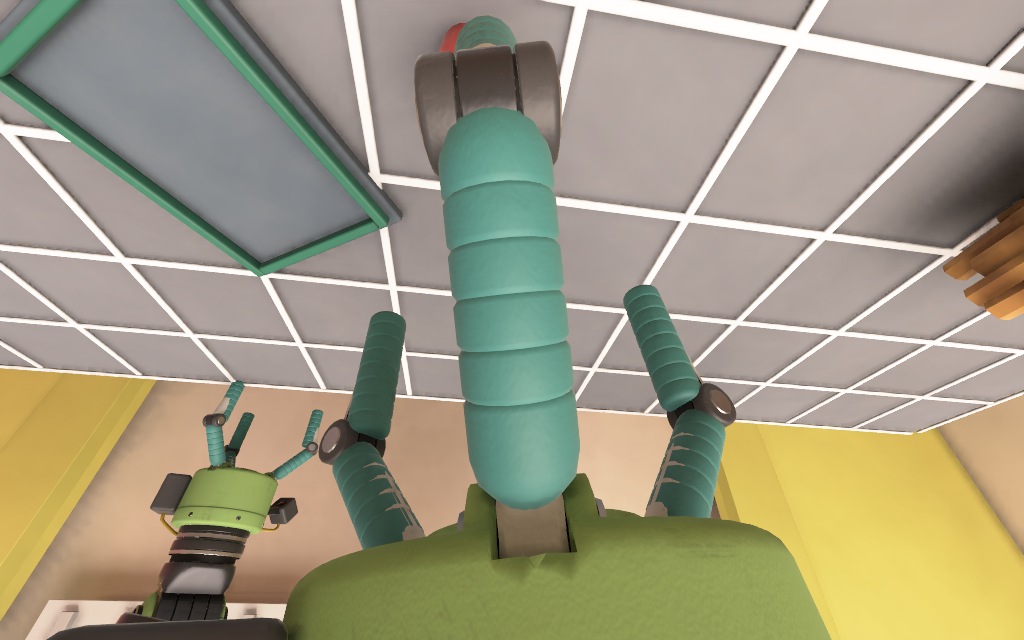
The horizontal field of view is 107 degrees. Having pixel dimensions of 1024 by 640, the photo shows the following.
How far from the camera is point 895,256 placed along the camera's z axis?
0.918 ft

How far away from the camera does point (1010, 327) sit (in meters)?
0.35

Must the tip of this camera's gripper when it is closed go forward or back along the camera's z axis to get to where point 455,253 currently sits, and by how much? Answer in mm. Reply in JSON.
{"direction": "back", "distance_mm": 88}

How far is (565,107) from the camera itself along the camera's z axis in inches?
7.90

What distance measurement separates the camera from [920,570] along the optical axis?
1.06 metres

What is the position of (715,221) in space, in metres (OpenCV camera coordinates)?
(0.135, -0.065, 0.253)

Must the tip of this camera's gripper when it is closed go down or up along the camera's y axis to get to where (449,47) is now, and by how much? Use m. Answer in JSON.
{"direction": "up", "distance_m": 0.087}

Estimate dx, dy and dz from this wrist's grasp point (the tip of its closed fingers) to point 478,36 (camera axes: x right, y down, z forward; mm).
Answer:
(-5, -27, -62)

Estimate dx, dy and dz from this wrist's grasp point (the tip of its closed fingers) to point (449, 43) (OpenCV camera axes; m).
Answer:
(-0.024, -0.091, 0.028)

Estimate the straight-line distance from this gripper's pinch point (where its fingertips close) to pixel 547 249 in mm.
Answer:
90

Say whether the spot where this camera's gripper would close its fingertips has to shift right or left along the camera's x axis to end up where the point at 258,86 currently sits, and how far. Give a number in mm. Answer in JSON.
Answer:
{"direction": "left", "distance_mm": 118}

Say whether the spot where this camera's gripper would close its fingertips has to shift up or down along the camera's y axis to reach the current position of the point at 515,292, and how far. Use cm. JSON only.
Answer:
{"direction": "down", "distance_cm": 2.1}

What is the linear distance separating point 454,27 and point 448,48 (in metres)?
0.03

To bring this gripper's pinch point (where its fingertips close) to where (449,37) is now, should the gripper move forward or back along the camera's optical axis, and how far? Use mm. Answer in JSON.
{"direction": "forward", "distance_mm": 33}

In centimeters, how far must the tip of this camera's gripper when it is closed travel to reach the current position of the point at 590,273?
17.9

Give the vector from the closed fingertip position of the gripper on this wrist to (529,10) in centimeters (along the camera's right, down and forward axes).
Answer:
(0.9, -11.2, 3.8)

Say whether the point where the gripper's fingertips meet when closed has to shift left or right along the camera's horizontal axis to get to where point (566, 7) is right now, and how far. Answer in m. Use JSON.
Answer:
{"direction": "right", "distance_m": 0.025}

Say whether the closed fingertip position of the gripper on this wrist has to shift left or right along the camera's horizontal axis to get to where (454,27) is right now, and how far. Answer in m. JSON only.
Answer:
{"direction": "left", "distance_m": 0.024}

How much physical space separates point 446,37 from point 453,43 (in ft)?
0.05
